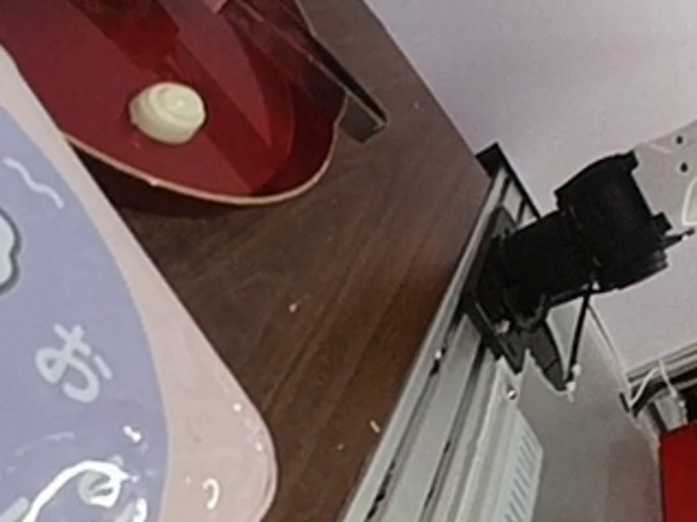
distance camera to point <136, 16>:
0.339 metres
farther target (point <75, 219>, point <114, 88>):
Point <114, 88>
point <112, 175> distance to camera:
0.248 metres
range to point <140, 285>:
0.168 metres
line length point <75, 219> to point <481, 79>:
0.627 metres
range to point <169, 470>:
0.145 metres
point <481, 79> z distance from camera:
0.729 metres
